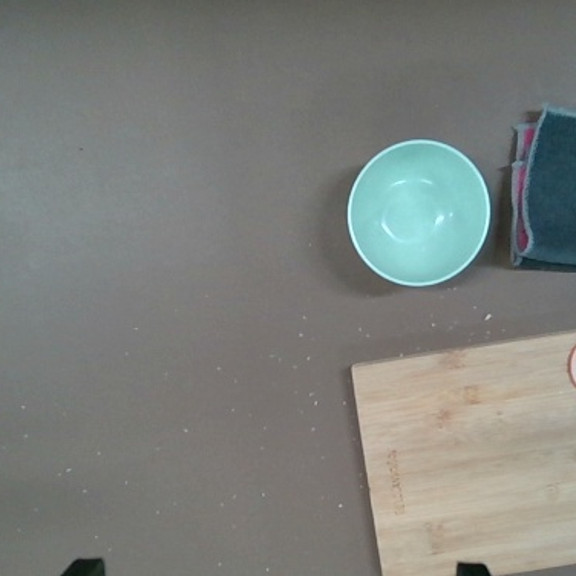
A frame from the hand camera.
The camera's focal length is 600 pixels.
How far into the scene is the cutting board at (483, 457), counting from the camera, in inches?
22.8in
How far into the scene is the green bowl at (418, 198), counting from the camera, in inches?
20.8in
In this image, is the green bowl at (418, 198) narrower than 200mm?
yes
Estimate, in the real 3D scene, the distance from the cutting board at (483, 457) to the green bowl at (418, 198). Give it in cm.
25.4cm
